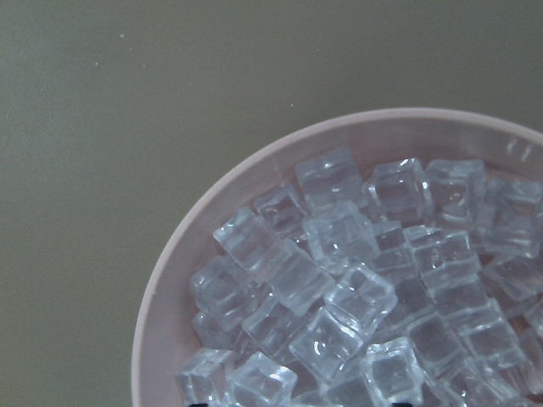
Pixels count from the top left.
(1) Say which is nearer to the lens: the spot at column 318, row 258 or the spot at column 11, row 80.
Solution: the spot at column 318, row 258
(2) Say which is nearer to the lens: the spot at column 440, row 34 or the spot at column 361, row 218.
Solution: the spot at column 361, row 218
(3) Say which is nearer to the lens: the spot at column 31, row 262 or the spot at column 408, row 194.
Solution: the spot at column 408, row 194
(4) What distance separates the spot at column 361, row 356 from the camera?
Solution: 17.3 centimeters
